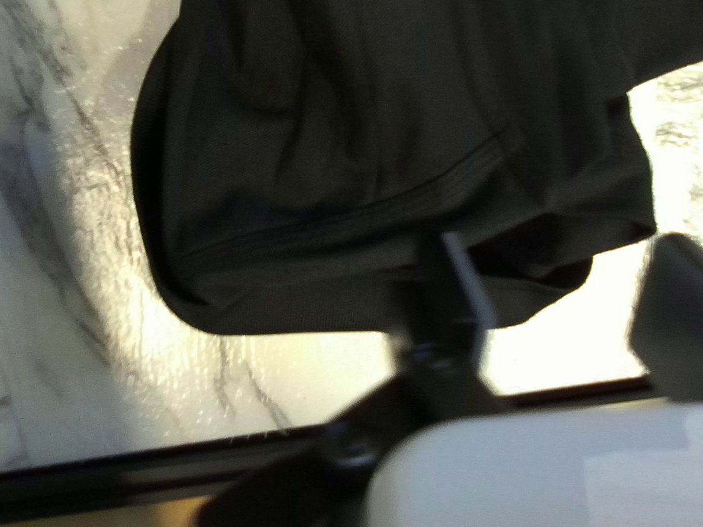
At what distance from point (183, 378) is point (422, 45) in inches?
7.16

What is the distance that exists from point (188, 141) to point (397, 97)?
7.6 cm

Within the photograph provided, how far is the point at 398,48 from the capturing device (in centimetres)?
21.8

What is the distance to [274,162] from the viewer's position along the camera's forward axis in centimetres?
23.6

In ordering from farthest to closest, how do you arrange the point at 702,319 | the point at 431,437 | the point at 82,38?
the point at 82,38
the point at 702,319
the point at 431,437

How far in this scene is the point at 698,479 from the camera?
0.073 metres

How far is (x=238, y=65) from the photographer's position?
0.753 feet

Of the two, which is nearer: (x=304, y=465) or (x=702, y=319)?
(x=304, y=465)

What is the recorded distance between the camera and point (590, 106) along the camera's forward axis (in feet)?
0.758

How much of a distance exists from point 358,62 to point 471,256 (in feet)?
0.308

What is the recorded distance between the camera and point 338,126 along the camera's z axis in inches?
9.14

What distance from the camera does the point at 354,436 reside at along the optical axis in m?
0.099

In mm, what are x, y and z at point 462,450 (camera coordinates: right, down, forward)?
(13, 22, 75)

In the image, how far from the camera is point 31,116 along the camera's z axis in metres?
0.252

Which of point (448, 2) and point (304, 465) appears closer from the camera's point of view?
point (304, 465)

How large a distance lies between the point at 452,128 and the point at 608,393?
0.177 meters

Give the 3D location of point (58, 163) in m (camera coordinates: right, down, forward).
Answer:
(-0.123, -0.042, 0.259)

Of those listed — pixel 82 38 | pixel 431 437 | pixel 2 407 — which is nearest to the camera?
pixel 431 437

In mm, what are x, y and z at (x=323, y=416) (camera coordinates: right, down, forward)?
(-14, 76, 314)

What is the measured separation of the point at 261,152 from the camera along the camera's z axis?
0.235 metres

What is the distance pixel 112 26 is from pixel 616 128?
0.197m

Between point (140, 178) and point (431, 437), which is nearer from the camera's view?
point (431, 437)

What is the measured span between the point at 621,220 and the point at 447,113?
7.7 centimetres
